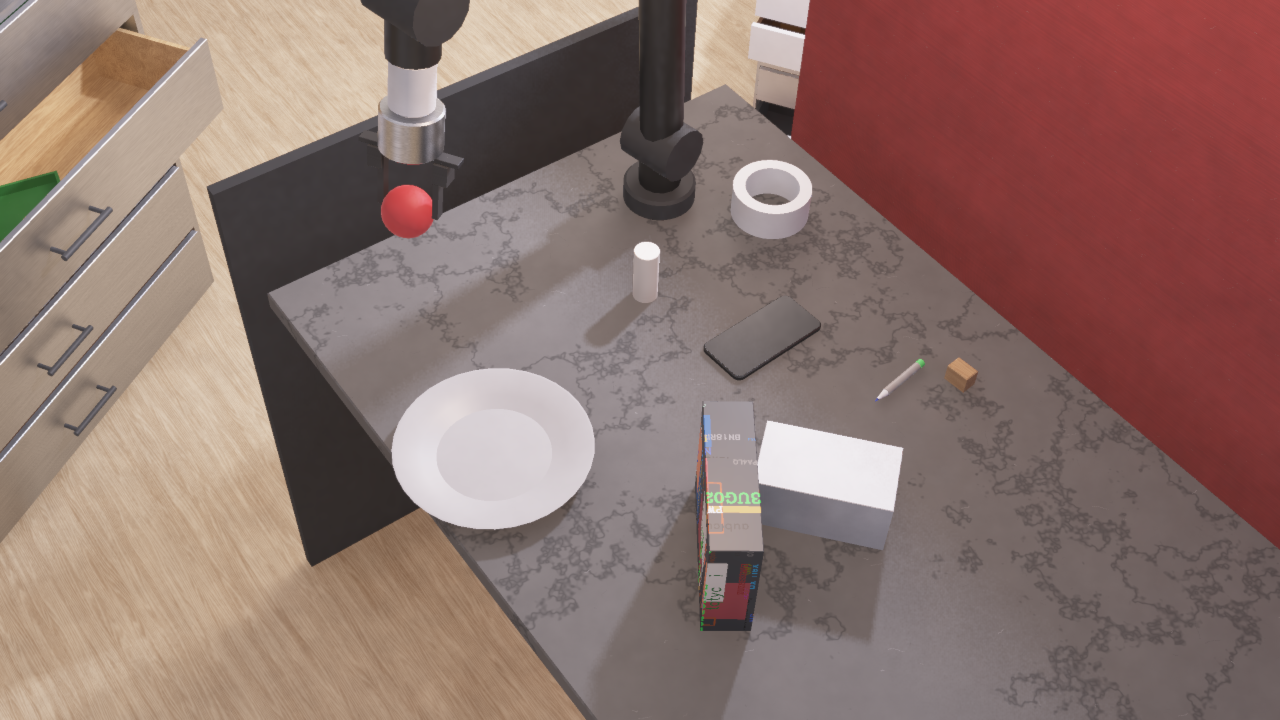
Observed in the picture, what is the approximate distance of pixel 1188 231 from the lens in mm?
1820

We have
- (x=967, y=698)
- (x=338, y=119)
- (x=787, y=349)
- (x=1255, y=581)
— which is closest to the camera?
(x=967, y=698)

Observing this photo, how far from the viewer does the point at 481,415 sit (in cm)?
179.0

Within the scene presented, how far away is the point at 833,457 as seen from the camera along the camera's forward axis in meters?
1.668

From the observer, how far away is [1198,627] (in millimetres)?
1624

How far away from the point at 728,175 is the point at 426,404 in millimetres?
594

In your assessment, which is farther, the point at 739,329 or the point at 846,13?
the point at 846,13

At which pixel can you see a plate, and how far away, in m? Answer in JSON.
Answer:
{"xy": [493, 448], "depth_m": 1.757}

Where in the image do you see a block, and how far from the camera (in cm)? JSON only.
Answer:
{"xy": [961, 375], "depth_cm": 182.3}

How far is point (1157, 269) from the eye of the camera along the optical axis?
189.2 cm

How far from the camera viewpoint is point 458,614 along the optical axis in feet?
8.184

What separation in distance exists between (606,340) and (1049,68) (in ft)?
2.221

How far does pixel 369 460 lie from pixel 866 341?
3.141ft

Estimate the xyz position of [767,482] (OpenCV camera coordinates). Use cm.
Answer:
(14.4, 13.8, 164.2)

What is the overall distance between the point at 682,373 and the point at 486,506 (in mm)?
318

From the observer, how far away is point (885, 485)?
5.392 ft

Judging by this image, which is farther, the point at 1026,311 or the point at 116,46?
the point at 116,46

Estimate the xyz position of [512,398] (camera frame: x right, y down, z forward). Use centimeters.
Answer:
(-15.8, 4.8, 180.2)

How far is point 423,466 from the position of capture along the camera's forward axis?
1730 mm
